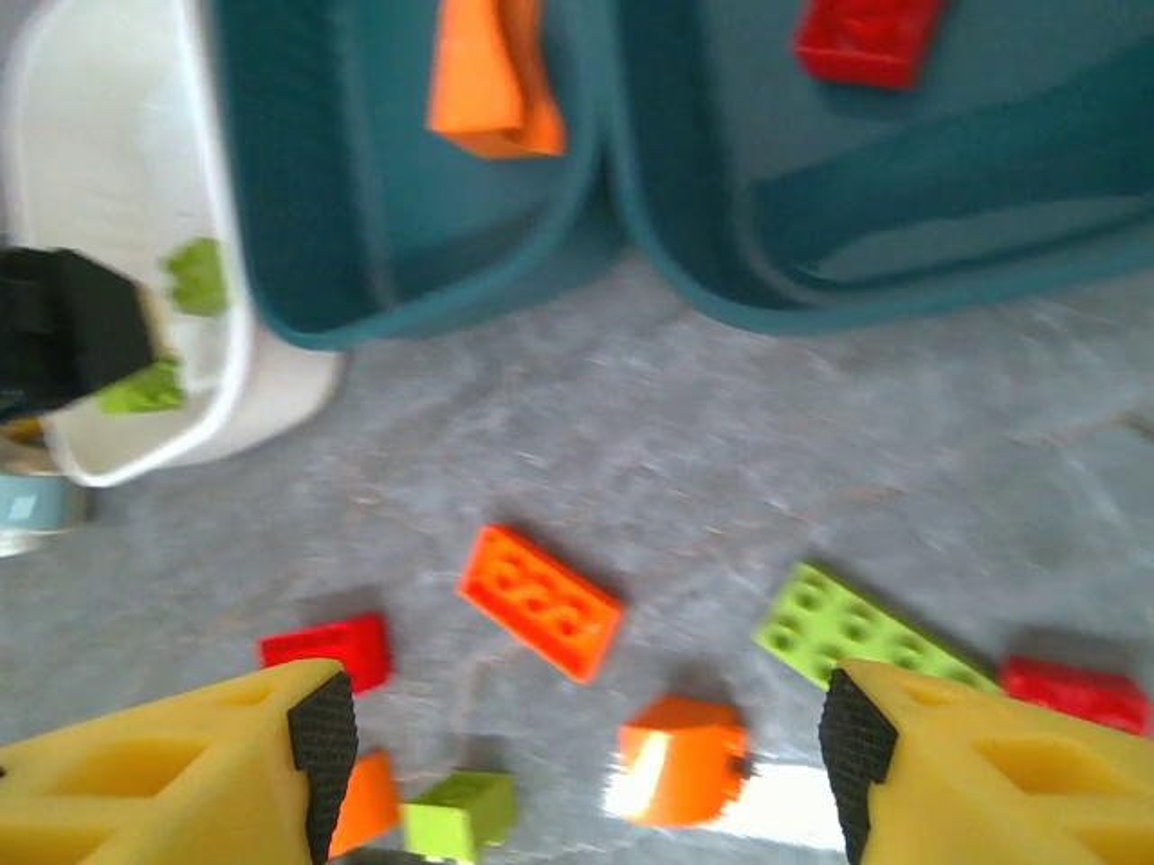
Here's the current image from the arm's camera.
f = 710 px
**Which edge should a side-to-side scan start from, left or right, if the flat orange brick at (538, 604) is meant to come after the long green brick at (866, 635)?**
right

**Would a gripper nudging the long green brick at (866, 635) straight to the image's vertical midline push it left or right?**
left

